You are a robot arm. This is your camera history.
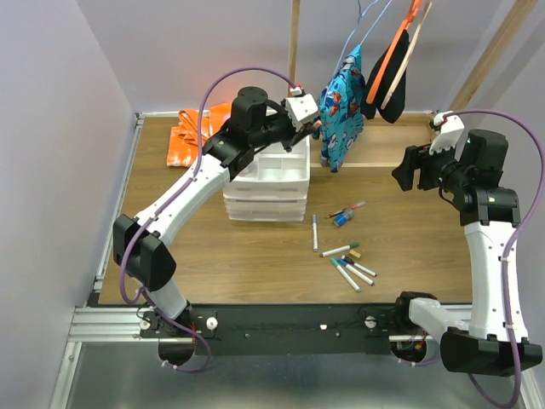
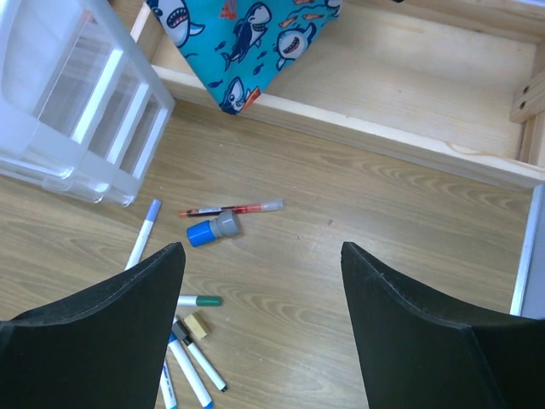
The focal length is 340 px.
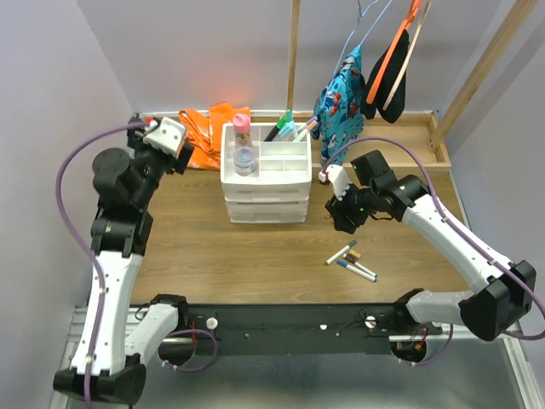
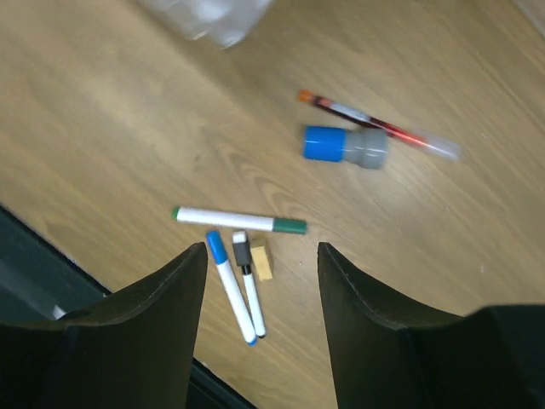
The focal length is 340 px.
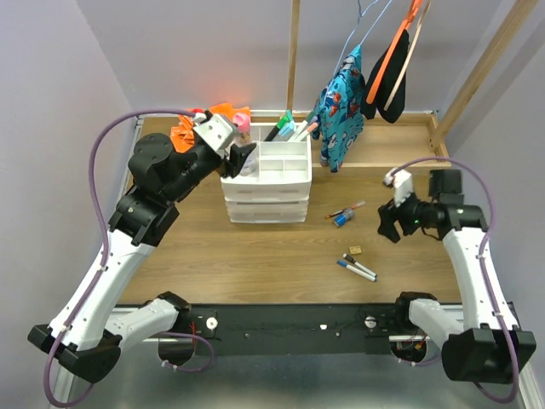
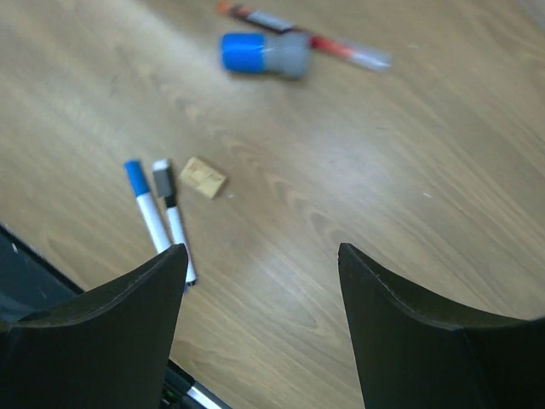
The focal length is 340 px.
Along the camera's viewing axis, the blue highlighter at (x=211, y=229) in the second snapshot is 426 mm out.
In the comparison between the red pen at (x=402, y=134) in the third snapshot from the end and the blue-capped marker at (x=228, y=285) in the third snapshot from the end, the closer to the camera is the red pen.
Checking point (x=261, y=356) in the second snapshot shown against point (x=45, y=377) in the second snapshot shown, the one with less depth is point (x=45, y=377) in the second snapshot shown.
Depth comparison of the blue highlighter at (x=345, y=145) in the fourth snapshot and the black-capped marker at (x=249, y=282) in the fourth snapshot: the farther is the black-capped marker.
